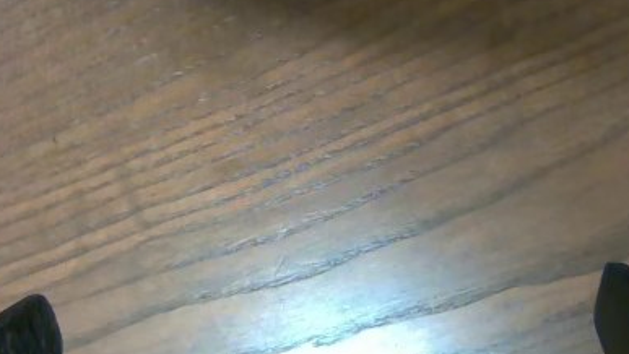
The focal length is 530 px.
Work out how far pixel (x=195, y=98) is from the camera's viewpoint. ~18.7 cm
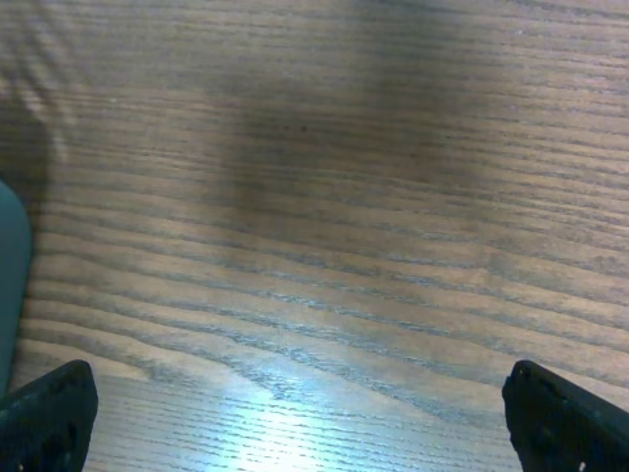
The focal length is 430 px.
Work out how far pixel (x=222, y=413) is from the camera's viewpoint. ~19.7 cm
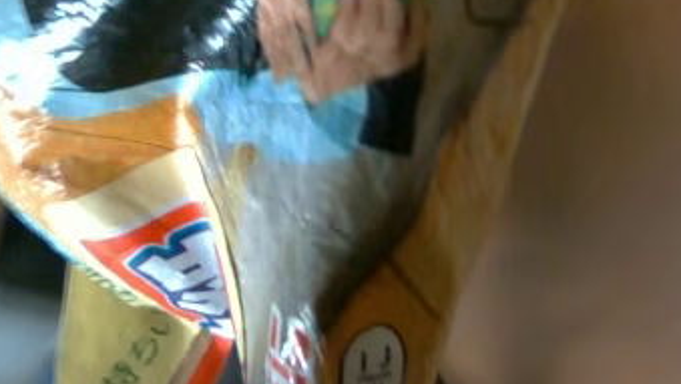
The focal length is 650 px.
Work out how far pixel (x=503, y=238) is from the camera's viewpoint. ~52.5 cm
